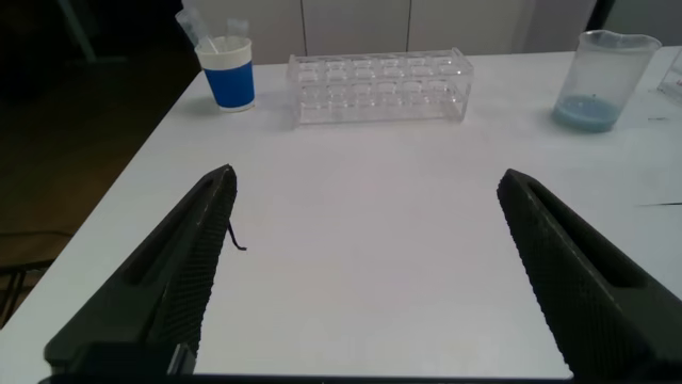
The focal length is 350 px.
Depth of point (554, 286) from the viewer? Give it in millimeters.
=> Looks like 84 mm.
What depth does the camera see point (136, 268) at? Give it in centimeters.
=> Its depth is about 8 cm.
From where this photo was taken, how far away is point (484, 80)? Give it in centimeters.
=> Somewhere near 57 cm.
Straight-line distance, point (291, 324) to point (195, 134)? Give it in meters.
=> It comes to 0.32 m.
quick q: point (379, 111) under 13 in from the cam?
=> no
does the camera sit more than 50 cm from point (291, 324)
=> no
